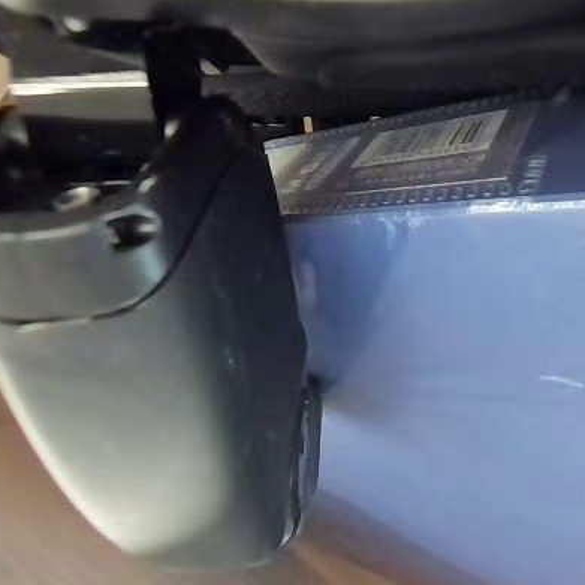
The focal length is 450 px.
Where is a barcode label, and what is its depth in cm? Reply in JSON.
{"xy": [467, 135], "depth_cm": 8.5}
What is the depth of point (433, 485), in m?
0.104
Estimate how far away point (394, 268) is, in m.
0.078
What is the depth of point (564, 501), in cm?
9.3
